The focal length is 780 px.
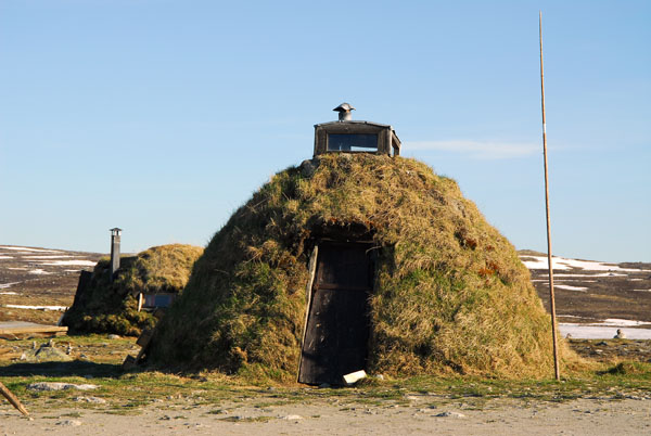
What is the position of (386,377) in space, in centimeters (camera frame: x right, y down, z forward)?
(130, 340, 1645)

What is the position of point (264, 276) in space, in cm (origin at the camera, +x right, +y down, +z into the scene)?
(-145, 138, 1839)

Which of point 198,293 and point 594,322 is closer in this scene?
point 198,293

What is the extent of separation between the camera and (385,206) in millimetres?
19047

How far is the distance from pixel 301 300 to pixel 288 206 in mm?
2582

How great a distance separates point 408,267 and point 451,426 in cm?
741

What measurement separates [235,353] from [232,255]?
306 centimetres

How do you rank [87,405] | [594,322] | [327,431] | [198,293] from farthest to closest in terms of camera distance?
1. [594,322]
2. [198,293]
3. [87,405]
4. [327,431]

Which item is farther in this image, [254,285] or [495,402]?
[254,285]

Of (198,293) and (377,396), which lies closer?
(377,396)

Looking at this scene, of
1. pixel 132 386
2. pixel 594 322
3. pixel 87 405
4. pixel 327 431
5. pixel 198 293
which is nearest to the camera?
pixel 327 431

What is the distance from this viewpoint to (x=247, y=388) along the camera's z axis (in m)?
16.1

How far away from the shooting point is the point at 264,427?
10812 millimetres

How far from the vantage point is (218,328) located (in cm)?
1775

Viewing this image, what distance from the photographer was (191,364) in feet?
59.0

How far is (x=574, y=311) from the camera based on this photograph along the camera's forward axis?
6303 centimetres

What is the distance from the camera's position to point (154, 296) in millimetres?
37812

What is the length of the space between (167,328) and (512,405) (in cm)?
990

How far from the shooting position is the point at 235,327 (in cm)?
1748

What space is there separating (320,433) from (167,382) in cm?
713

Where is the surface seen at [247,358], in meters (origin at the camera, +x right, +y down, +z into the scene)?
(-1.71, 3.10, 17.12)

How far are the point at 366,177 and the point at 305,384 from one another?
560 centimetres

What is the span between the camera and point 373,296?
58.1 ft
